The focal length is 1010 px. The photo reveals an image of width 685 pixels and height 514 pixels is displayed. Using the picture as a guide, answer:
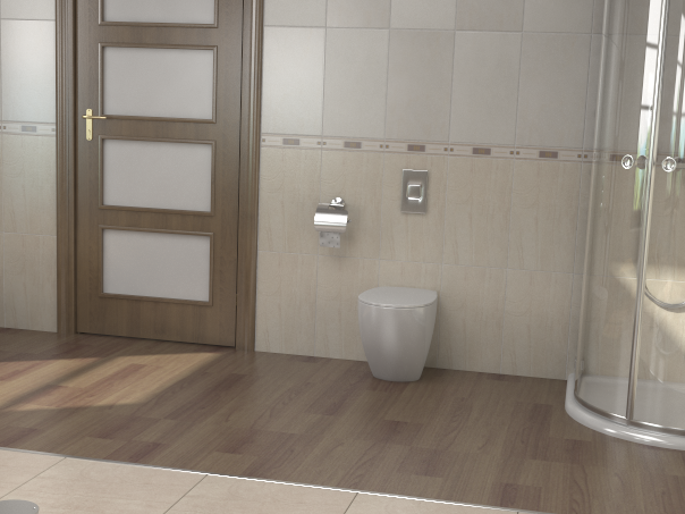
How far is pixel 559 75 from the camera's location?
4481 mm

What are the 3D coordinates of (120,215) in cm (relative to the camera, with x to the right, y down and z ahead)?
(-111, -21, 509)

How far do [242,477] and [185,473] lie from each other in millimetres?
186

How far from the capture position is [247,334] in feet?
16.3

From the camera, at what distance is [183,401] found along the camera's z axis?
160 inches

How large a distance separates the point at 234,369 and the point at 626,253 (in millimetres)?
1862

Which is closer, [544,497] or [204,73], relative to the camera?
[544,497]

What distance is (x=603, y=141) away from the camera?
3.89m

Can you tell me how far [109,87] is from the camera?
16.5 feet

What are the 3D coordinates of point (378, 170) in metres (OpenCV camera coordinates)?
(0.17, -0.40, 4.73)

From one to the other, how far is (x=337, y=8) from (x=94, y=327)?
6.66 feet

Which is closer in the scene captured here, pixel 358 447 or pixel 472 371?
pixel 358 447

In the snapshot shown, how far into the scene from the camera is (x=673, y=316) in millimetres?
3662

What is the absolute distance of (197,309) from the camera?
199 inches

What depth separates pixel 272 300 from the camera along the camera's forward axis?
494cm

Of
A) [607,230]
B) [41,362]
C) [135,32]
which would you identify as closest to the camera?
[607,230]

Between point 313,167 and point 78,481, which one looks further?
point 313,167

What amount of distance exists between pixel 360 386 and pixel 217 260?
107cm

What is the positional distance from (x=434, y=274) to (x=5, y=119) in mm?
2318

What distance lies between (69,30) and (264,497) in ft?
9.49

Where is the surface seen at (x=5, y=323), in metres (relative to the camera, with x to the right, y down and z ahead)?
(-1.76, 0.35, 5.31)

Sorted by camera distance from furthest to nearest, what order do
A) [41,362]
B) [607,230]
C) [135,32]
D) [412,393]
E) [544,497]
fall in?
[135,32] > [41,362] > [412,393] > [607,230] > [544,497]

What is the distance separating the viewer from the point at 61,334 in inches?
205
